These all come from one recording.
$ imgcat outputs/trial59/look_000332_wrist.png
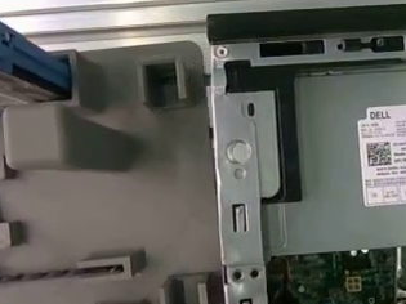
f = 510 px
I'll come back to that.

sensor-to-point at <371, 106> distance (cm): 21.4
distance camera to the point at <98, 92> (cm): 37.7
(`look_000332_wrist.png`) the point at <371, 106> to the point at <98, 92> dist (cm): 22.0
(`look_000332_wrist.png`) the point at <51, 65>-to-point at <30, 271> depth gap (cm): 5.7
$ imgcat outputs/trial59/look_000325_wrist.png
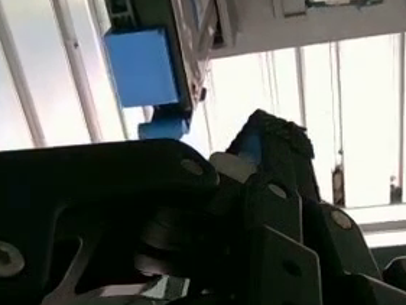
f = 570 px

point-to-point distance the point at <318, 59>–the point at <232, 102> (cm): 6.1
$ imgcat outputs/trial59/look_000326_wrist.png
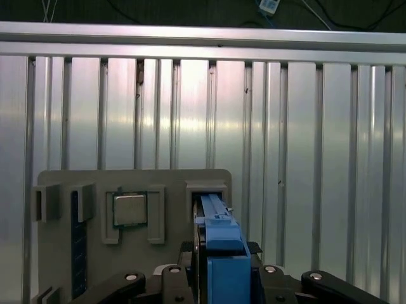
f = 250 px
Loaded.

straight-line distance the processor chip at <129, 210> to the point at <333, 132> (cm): 23.7
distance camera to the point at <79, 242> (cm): 25.1
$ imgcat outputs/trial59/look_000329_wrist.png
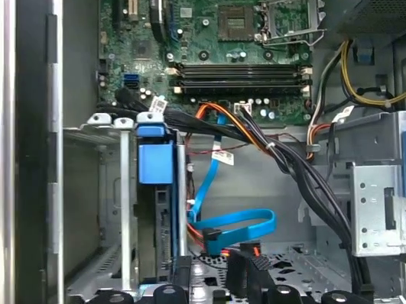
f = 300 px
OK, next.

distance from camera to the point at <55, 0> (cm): 19.4
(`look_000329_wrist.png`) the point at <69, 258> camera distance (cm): 23.8
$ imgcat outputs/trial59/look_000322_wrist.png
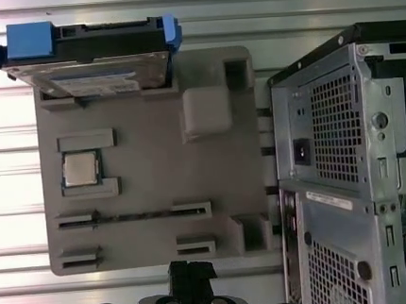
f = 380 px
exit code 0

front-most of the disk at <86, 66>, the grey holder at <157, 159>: disk
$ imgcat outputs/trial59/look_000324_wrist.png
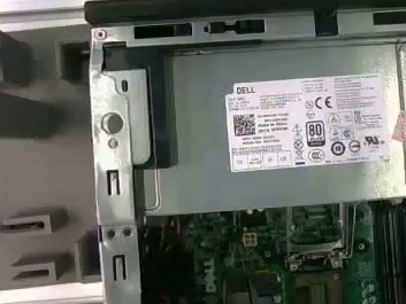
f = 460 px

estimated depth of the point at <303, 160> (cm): 21.9
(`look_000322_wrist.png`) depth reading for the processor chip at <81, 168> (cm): 34.8
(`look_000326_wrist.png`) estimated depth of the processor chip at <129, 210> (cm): 25.7
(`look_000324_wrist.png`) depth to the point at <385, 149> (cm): 21.8
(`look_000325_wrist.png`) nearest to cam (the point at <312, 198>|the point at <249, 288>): point at <249, 288>
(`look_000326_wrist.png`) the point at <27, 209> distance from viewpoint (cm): 27.3
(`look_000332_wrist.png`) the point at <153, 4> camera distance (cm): 38.8
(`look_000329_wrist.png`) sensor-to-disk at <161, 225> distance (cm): 20.7
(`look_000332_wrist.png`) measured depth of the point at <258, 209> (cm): 20.5
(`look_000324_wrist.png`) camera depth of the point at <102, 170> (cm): 20.8
